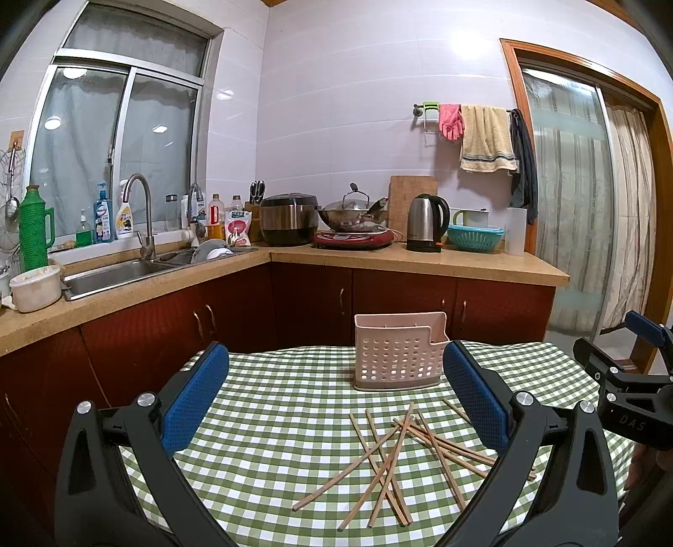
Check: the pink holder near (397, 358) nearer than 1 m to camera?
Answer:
Yes
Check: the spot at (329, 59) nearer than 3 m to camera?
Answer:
Yes
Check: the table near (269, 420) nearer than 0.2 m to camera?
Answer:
No
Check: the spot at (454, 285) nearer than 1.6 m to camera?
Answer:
Yes
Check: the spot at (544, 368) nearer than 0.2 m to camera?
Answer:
No
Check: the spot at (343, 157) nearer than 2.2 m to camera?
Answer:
Yes
